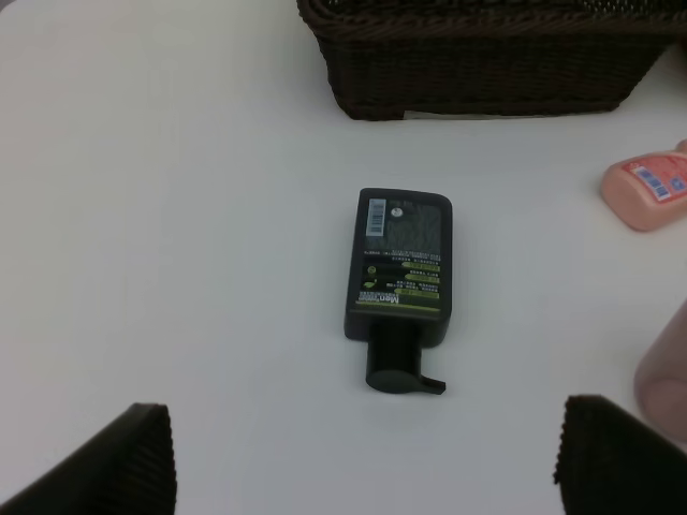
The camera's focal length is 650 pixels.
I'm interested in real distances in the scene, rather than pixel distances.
est. distance the point at (x=268, y=353) to the point at (x=310, y=96): 0.239 m.
camera range to the point at (x=132, y=135): 0.507 m.
nearest to cam (the point at (x=268, y=353)|the point at (x=54, y=100)): The point at (x=268, y=353).
sensor-to-point at (x=58, y=469) distance: 0.094 m.
